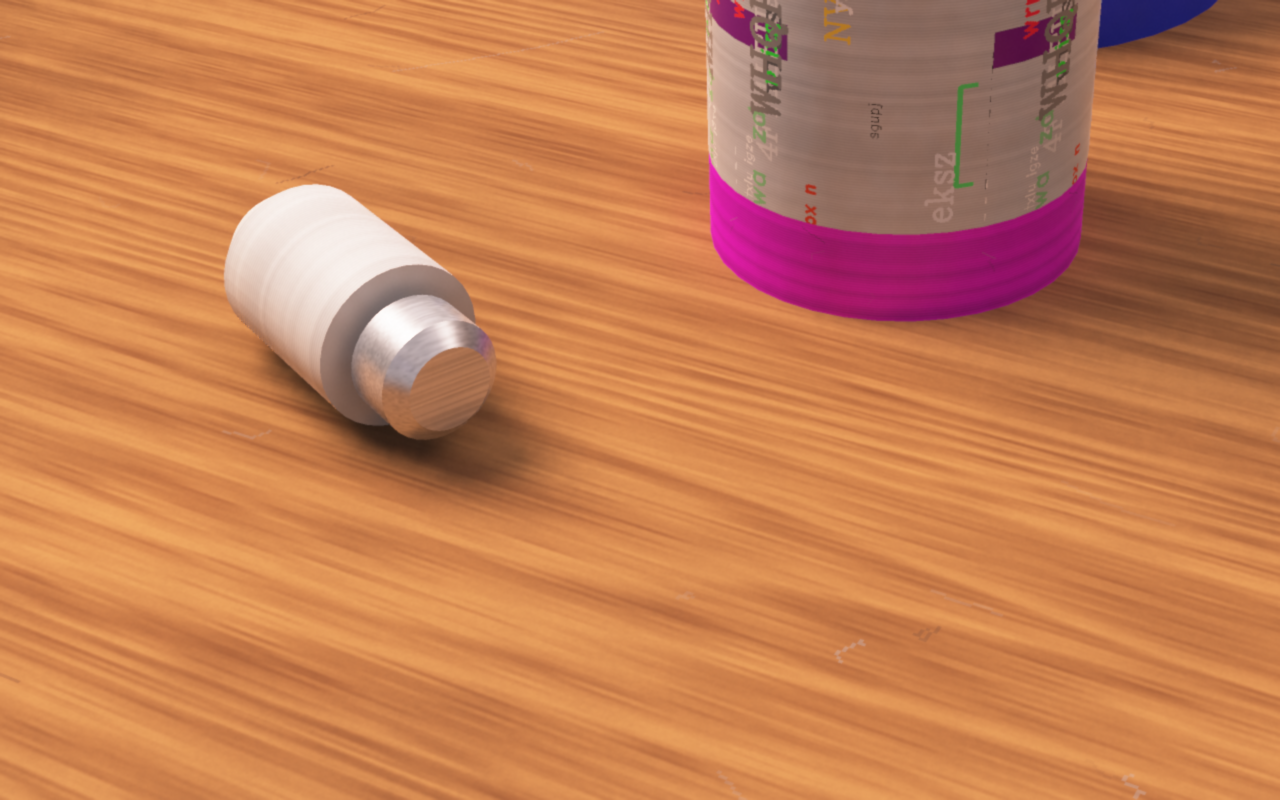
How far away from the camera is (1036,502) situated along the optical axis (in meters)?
0.296

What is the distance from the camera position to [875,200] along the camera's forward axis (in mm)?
325

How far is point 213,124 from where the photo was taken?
401 millimetres

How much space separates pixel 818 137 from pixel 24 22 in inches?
7.65

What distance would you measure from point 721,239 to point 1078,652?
0.107 metres

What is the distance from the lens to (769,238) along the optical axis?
0.338 m

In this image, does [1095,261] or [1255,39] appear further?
[1255,39]

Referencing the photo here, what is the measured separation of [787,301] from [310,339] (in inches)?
3.03

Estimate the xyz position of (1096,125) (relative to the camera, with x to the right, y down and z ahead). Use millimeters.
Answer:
(80, -48, 388)

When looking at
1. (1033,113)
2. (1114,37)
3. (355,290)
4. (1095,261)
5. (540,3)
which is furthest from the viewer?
(540,3)

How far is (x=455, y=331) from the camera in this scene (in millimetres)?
299

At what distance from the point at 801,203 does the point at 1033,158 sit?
0.035m

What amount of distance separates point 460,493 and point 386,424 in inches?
0.79

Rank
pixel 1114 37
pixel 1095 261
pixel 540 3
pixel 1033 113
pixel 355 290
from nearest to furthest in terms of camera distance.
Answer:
1. pixel 355 290
2. pixel 1033 113
3. pixel 1095 261
4. pixel 1114 37
5. pixel 540 3

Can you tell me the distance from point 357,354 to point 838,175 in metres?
0.076

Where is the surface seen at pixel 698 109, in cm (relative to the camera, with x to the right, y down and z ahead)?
(1.0, -5.2, 39.9)

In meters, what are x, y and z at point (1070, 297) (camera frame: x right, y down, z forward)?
(0.066, -0.016, 0.340)

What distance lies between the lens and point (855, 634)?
0.274m

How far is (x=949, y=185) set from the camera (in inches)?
12.72

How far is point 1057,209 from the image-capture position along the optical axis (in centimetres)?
33.7

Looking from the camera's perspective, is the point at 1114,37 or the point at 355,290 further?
the point at 1114,37

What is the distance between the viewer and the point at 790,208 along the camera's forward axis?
33.2 centimetres
